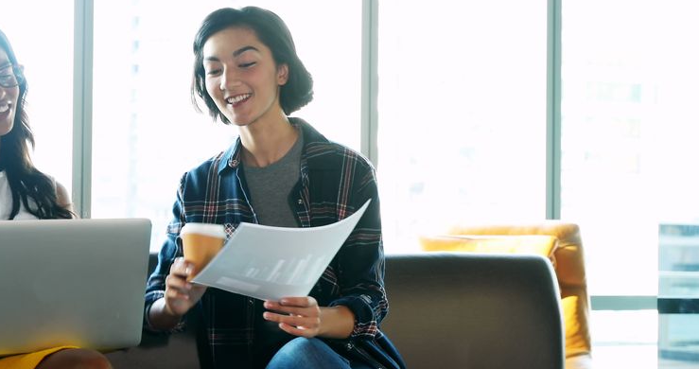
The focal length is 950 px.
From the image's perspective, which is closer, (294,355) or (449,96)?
(294,355)

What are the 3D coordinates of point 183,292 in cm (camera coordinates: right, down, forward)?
(-30, 20, 171)

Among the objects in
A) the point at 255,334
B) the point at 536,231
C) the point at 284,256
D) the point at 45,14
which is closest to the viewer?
the point at 284,256

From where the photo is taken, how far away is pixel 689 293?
2640 mm

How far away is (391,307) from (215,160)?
0.54 m

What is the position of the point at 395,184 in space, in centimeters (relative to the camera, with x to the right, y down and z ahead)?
(21, 0, 421)

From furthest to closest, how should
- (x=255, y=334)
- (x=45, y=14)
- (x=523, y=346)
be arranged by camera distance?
(x=45, y=14)
(x=523, y=346)
(x=255, y=334)

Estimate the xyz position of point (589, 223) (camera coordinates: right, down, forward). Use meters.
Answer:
(1.08, 0.18, 4.29)

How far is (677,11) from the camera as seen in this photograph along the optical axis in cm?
280

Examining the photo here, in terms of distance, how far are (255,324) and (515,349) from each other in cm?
69

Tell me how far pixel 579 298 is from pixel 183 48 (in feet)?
6.43

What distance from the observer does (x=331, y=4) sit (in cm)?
413

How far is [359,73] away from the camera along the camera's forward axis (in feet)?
13.4

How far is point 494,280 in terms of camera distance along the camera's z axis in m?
2.31

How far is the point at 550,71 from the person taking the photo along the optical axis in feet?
14.0

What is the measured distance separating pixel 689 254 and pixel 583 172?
169 cm

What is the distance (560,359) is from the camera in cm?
230

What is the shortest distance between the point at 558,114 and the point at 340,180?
8.18ft

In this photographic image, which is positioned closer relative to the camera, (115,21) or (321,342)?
(321,342)

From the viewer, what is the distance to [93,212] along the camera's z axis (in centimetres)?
377

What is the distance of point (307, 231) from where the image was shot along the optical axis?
147cm

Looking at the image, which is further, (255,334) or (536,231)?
(536,231)

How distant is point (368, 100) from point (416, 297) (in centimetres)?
195
